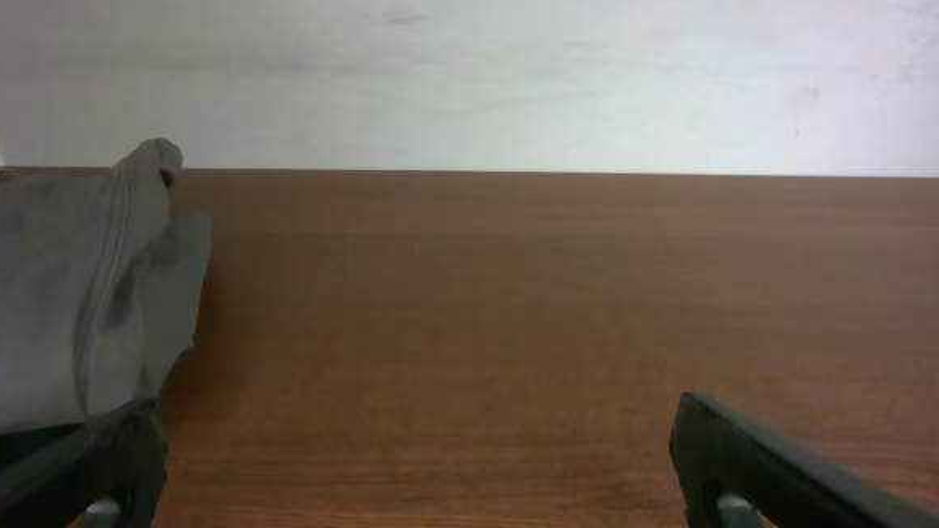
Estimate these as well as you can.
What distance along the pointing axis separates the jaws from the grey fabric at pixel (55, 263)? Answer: 18.9cm
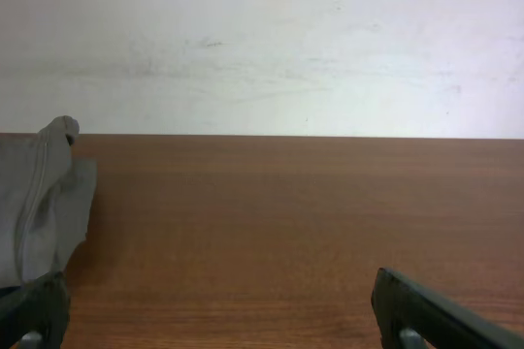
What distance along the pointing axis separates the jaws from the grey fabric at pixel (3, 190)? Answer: 18.9cm
